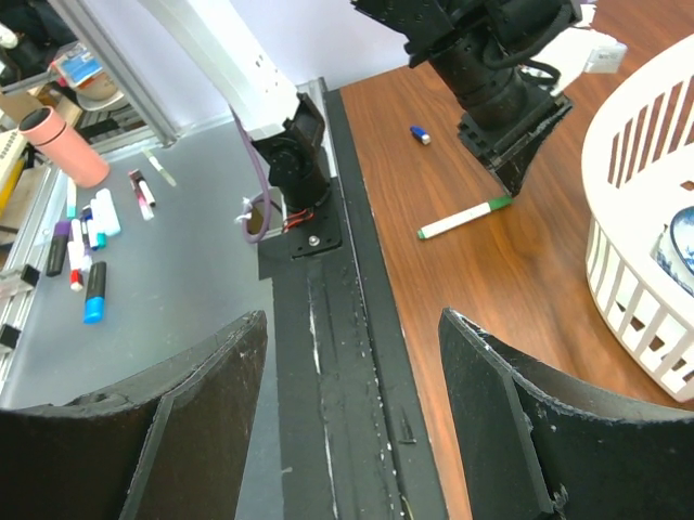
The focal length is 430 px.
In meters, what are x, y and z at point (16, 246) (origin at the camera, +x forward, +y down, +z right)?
(0.733, -0.035, -0.590)

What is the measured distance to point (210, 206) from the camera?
0.660 m

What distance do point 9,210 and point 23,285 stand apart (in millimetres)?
1498

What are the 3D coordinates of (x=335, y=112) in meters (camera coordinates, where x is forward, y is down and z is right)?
(0.721, -0.262, -0.034)

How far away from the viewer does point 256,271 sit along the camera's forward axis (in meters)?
0.565

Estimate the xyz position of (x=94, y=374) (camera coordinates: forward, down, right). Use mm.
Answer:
(541, 138, -334)

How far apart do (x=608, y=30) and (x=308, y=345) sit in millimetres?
660

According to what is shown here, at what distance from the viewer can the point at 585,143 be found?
34.3 cm

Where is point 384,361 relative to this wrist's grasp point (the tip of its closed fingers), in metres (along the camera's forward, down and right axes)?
(0.309, 0.084, 0.032)

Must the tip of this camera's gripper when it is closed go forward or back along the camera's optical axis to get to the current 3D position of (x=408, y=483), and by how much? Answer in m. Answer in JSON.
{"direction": "forward", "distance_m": 0.238}

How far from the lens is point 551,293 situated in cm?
45.0

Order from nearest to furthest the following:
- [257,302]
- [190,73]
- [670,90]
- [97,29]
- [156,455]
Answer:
[156,455]
[670,90]
[257,302]
[97,29]
[190,73]

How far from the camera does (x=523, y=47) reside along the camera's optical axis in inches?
13.37

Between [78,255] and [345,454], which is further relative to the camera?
[78,255]

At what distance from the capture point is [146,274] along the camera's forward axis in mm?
612

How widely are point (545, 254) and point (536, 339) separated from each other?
0.344 ft

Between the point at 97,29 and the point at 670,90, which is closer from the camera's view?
the point at 670,90

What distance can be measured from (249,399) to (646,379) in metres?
0.396

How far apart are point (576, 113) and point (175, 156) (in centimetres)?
65.0

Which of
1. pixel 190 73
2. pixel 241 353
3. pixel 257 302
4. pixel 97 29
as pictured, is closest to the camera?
pixel 241 353

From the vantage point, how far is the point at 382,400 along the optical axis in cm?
43.5

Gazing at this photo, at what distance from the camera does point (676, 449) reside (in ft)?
0.143

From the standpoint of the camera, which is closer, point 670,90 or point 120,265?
point 670,90

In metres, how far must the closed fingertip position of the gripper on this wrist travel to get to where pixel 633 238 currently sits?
0.235

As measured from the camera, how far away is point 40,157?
6.512 feet

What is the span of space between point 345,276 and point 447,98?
1.133 ft

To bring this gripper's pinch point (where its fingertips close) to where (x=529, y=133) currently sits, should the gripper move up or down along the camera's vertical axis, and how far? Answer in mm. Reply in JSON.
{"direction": "up", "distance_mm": 148}
